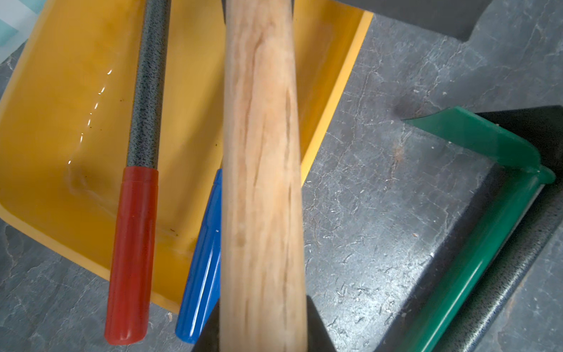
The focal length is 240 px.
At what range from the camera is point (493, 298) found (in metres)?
0.227

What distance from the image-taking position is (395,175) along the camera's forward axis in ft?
0.855

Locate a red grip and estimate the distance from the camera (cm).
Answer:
[131, 248], 15.4 cm

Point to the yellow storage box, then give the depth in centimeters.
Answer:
(50, 120), 20.9 centimeters

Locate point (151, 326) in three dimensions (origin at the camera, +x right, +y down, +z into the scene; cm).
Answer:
(-13.8, 14.8, 23.7)

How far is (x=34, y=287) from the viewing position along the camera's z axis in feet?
0.768

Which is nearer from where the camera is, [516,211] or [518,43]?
[516,211]

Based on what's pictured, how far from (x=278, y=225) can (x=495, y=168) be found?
299 millimetres

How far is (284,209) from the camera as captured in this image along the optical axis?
0.066m

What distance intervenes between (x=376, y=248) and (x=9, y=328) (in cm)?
40.0

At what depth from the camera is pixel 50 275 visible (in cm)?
23.6

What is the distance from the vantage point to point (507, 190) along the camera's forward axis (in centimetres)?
24.6

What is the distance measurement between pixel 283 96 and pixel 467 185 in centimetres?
27.1

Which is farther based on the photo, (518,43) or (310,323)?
(518,43)

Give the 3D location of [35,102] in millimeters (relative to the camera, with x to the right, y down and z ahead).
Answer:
(-218, -61, 194)

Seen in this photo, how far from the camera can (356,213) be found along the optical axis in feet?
0.838

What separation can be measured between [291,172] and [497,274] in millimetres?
268

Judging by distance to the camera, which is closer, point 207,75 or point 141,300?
point 141,300

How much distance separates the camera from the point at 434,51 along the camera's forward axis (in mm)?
273
